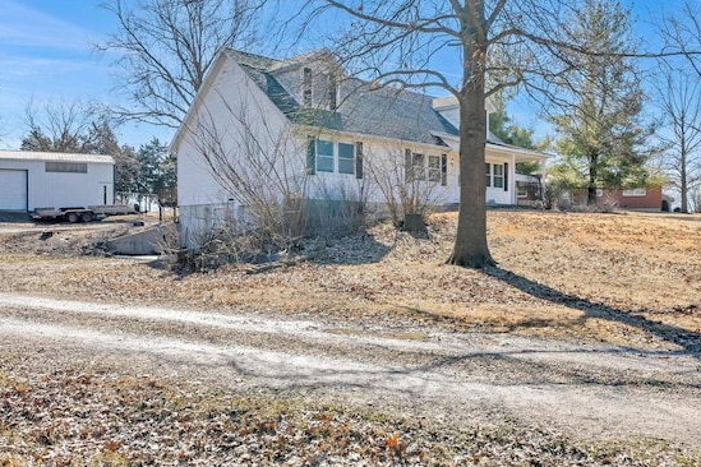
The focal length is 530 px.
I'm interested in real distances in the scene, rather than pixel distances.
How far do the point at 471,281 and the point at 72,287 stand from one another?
8.24 meters

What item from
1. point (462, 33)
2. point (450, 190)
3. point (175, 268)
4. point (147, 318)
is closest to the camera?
point (147, 318)

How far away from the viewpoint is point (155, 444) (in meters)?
4.05

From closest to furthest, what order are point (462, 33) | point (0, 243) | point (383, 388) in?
point (383, 388)
point (462, 33)
point (0, 243)

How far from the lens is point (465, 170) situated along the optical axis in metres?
11.3

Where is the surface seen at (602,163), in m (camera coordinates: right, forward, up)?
(13.63, 29.42, 3.77)

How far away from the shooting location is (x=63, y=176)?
103ft

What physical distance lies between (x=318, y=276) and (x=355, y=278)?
868mm

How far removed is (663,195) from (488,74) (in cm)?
3808

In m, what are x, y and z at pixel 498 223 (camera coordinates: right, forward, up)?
(4.61, 16.76, 0.29)

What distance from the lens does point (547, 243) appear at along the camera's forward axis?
14108 mm

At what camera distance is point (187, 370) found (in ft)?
18.2

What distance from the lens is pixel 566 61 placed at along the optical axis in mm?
9526

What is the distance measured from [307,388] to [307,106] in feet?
29.2

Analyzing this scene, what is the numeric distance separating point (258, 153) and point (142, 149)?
120 feet

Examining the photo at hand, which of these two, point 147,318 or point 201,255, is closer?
point 147,318

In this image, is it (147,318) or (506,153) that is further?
(506,153)

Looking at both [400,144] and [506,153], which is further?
[506,153]

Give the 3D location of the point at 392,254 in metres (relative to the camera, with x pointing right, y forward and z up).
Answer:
(1.06, 13.48, -0.54)

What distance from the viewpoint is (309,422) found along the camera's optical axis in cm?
427

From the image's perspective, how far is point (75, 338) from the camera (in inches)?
270

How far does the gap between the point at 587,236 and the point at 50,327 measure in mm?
13415

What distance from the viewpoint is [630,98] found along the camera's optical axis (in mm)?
9885
